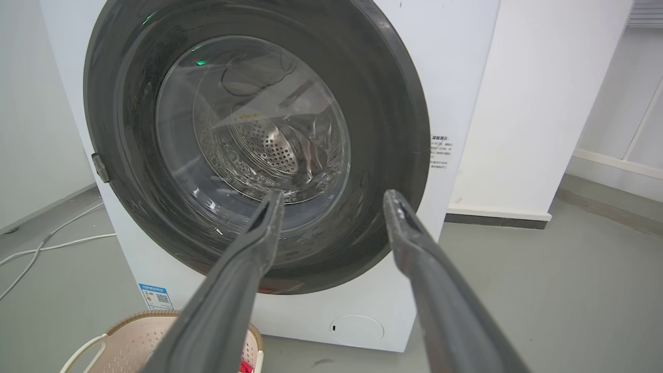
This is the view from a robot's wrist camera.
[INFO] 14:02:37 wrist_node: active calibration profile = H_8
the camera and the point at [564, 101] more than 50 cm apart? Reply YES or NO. YES
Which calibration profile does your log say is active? H_8
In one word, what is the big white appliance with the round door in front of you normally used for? Washing
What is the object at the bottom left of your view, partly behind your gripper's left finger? A pale basket
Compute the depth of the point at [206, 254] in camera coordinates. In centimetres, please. ~44.6 cm
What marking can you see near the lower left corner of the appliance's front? There is a small blue and white sticker with a square code on it.
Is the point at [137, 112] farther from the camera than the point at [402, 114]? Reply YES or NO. YES
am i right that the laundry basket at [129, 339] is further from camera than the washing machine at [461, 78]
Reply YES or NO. YES
